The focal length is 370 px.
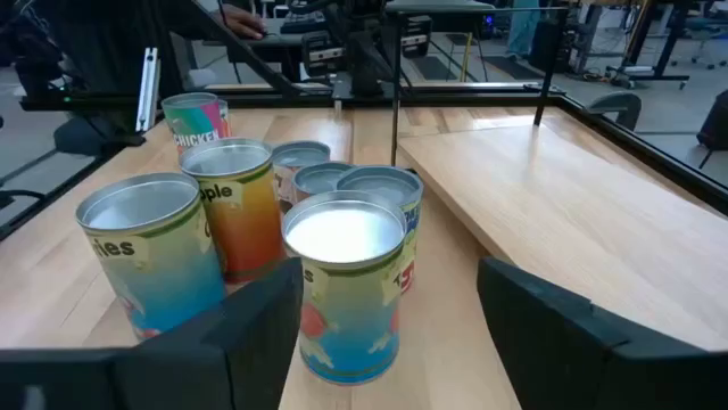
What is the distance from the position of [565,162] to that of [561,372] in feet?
1.199

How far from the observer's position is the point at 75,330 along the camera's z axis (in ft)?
0.837

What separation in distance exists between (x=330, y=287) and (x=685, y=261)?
24.8cm

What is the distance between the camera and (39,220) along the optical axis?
0.370m

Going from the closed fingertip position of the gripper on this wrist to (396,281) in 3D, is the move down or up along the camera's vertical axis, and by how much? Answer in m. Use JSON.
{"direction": "down", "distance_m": 0.022}

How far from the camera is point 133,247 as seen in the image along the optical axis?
0.207 m

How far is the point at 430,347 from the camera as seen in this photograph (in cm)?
24.5

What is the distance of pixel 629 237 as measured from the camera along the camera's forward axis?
0.275 meters

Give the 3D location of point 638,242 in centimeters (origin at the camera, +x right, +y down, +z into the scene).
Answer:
(20.5, 2.5, 26.9)

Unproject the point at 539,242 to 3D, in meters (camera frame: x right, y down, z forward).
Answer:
(0.131, 0.025, 0.269)

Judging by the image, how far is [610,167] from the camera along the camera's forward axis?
0.371 meters

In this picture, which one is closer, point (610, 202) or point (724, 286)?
point (724, 286)

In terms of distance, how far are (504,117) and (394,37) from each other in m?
0.259

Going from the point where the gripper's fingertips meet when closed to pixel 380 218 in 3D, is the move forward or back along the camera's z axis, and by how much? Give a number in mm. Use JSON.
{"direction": "forward", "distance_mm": 107}

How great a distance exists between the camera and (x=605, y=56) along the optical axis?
4668mm

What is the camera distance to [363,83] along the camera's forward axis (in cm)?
68.2

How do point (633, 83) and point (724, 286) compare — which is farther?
point (633, 83)

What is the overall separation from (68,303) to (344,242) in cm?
23.3

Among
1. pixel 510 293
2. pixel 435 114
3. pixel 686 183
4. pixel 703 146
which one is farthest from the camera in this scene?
pixel 703 146

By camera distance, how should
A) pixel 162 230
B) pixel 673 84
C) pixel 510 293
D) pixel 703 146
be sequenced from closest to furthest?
pixel 510 293, pixel 162 230, pixel 703 146, pixel 673 84

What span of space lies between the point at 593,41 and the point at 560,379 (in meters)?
6.169

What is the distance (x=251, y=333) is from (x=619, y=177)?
1.305ft

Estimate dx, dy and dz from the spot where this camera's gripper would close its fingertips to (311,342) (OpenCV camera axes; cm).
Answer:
(-4.0, 6.0, 10.6)

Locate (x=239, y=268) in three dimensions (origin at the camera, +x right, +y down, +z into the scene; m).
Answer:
(-0.098, 0.049, 0.296)

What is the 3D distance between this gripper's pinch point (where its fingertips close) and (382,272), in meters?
0.081

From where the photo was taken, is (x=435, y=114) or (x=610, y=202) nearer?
(x=610, y=202)

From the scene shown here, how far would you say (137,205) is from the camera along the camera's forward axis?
0.231m
